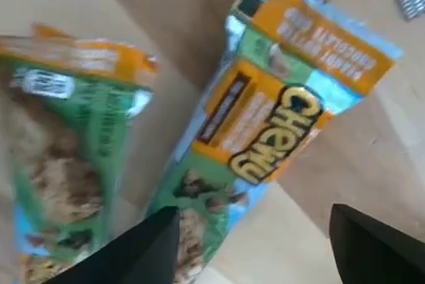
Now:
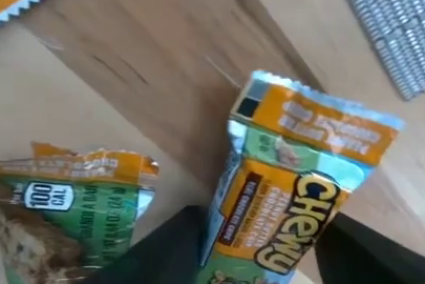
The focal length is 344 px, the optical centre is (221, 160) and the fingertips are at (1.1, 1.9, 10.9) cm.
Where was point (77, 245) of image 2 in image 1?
[74, 137]
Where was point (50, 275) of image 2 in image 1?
[49, 163]
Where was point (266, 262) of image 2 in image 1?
[238, 169]
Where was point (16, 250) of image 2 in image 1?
[17, 135]
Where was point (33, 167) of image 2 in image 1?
[34, 50]
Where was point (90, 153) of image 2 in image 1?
[91, 41]
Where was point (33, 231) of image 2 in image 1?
[34, 117]
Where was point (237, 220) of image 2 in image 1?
[218, 120]
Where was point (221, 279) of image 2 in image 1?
[194, 178]
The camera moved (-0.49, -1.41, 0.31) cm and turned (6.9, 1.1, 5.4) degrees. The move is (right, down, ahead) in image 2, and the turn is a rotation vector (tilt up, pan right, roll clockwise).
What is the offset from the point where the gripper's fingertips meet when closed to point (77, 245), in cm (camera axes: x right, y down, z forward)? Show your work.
In image 1: (74, 137)
Lens distortion: small
Corrected for the turn = (74, 137) rotated by (-6.9, -1.1, -5.4) degrees = (66, 193)
Disparity in y = 193 - 245 = -52 px
Pixels from centre = 193 - 160 = 33 px
Depth = (focal length * move down - pixels from centre * move ahead) / disparity = (344 * (-1.41) - 33 * 0.31) / (-52) = (-485.04 - 10.23) / (-52) = -495.27 / (-52) = 9.5 cm
Right of the camera = (x - centre x) * depth / focal length = (77 - 221) * 9.5 / 344 = -4.0 cm
Down from the camera = (y - centre y) * depth / focal length = (245 - 160) * 9.5 / 344 = 2.3 cm
From the fingertips = (right, down, depth) - fingertips = (-4.0, 2.3, 9.5) - (1.1, 1.9, 10.9) = (-5.1, 0.4, -1.4) cm
Would the fingertips close on that exact spot? no
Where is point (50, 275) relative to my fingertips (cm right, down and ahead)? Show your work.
In image 1: (49, 163)
Lens distortion: small
Corrected for the turn = (49, 163) rotated by (-6.9, -1.1, -5.4) degrees = (42, 222)
Disparity in y = 222 - 275 = -53 px
Pixels from centre = 222 - 160 = 62 px
Depth = (focal length * move down - pixels from centre * move ahead) / disparity = (344 * (-1.41) - 62 * 0.31) / (-53) = (-485.04 - 19.22) / (-53) = -504.26 / (-53) = 9.5 cm
Right of the camera = (x - centre x) * depth / focal length = (50 - 221) * 9.5 / 344 = -4.7 cm
Down from the camera = (y - centre y) * depth / focal length = (275 - 160) * 9.5 / 344 = 3.2 cm
From the fingertips = (right, down, depth) - fingertips = (-4.7, 3.2, 9.5) - (1.1, 1.9, 10.9) = (-5.8, 1.3, -1.4) cm
Would the fingertips close on that exact spot? no
